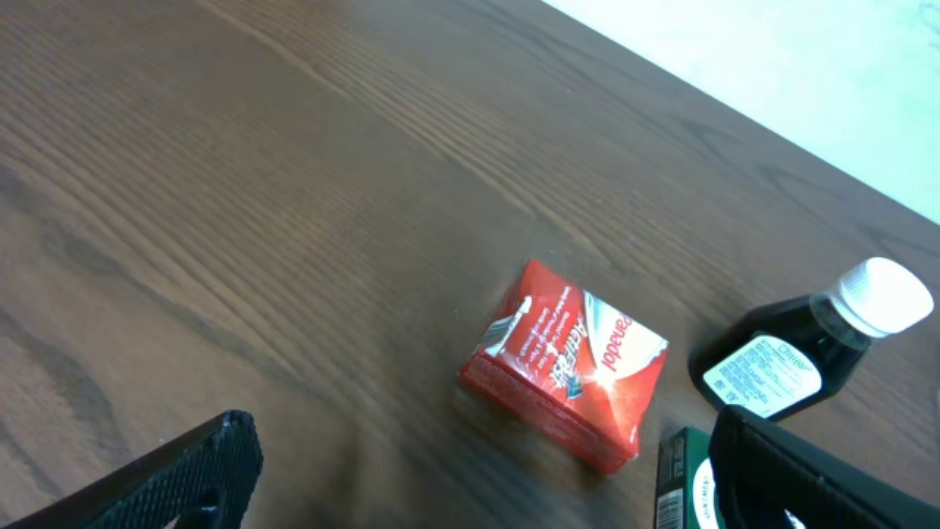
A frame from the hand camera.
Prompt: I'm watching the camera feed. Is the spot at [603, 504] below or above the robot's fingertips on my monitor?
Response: below

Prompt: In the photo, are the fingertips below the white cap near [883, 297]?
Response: yes

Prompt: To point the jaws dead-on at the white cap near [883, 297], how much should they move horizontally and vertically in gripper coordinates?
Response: right 17.0 centimeters, then down 2.5 centimeters

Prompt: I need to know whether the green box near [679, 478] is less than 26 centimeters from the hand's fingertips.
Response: yes

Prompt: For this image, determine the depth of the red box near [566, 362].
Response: approximately 21.9 centimeters

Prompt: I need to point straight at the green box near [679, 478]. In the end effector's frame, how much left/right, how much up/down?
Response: right 9.5 centimeters, then down 10.9 centimeters

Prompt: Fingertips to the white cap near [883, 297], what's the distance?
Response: approximately 19.8 centimeters

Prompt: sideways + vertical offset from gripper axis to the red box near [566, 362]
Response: right 4.4 centimeters, then down 6.4 centimeters

